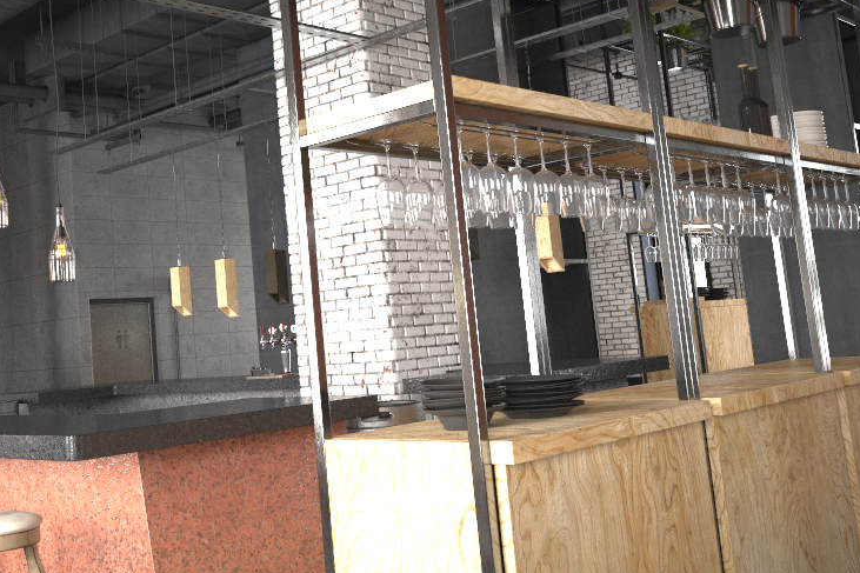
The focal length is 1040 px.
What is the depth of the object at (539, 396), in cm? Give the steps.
Edges: (505, 392), (581, 393)
Physical span: about 24.7 cm
Apparent span = sqrt((581 - 505)^2 + (393 - 392)^2) = 76 px
Distance = focal length * physical span / apparent span = 1040 * 24.7 / 76 = 338.0 cm
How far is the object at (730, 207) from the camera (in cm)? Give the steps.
Edges: (724, 171), (729, 234)
Physical span: about 30.2 cm
Apparent span = sqrt((729 - 724)^2 + (234 - 171)^2) = 63 px
Distance = focal length * physical span / apparent span = 1040 * 30.2 / 63 = 498.5 cm
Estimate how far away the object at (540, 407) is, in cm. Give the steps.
Edges: (505, 404), (584, 404)
Physical span: about 25.4 cm
Apparent span = 584 - 505 = 79 px
Distance = focal length * physical span / apparent span = 1040 * 25.4 / 79 = 334.4 cm
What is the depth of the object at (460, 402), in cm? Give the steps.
Edges: (422, 406), (504, 398)
Physical span: about 24.9 cm
Apparent span = sqrt((504 - 422)^2 + (406 - 398)^2) = 82 px
Distance = focal length * physical span / apparent span = 1040 * 24.9 / 82 = 315.8 cm
